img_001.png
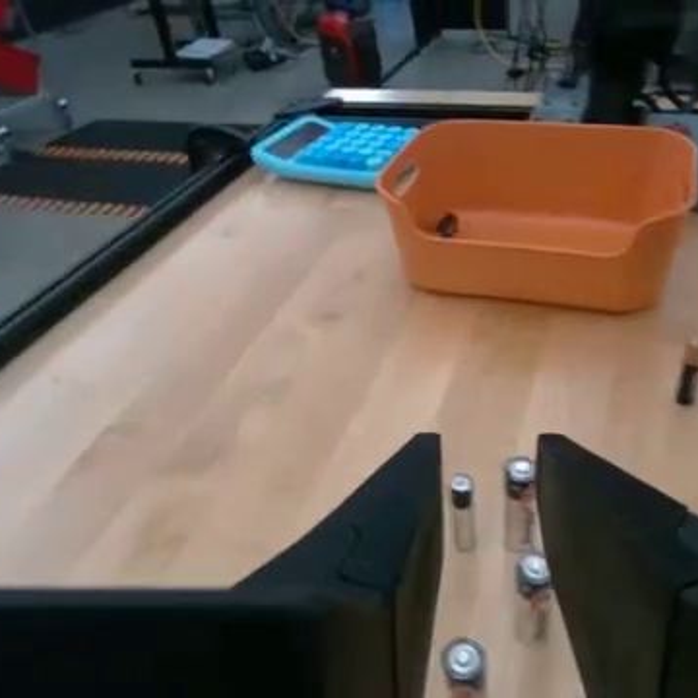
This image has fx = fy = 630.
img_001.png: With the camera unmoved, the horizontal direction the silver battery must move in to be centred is left.
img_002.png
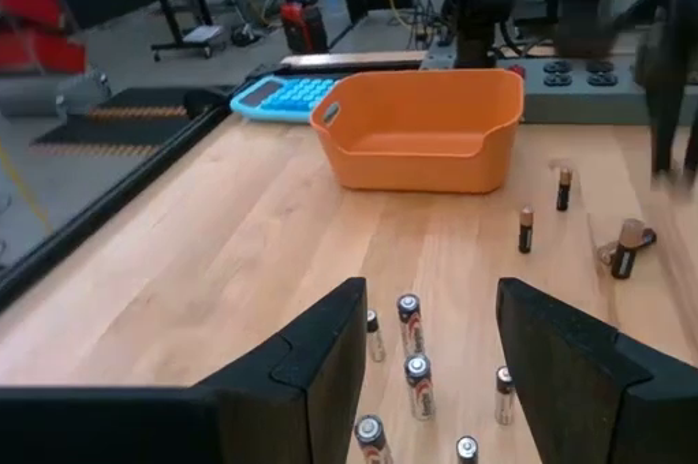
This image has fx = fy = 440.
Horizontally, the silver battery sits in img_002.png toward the right.
